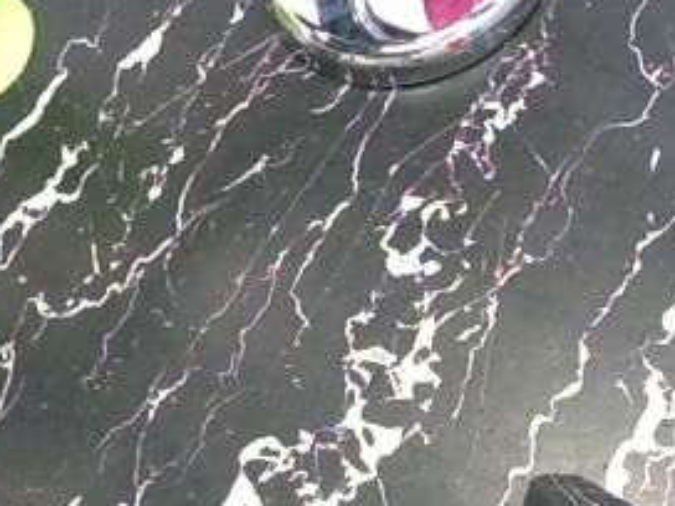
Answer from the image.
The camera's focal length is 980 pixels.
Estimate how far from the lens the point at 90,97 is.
about 528 mm

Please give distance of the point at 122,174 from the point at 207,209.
about 53 mm

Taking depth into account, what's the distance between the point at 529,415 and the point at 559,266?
about 68 mm

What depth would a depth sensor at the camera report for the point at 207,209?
about 486 mm

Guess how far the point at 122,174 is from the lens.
about 505 mm

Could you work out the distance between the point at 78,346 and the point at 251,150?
about 129 mm

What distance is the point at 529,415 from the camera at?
about 411 mm

